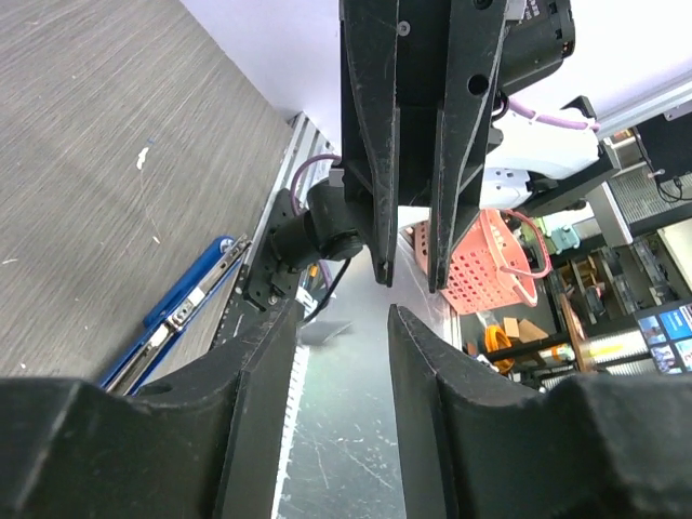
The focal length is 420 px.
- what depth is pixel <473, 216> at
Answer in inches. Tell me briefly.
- The z-distance from the camera to pixel <473, 216> is 7.9 inches.
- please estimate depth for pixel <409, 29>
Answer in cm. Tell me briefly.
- In camera coordinates, pixel <409, 29> has a depth of 18.1 centimeters.
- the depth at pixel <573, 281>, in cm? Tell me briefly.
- Relative to the camera, pixel <573, 281> sits at a depth of 429.5 centimeters.
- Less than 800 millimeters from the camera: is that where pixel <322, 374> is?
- Yes
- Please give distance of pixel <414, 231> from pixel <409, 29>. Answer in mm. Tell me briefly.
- Pixel <414, 231> and pixel <409, 29> sit about 770 millimeters from each other.
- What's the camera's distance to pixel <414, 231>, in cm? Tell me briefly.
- From the lens, pixel <414, 231> is about 94.0 centimeters away.
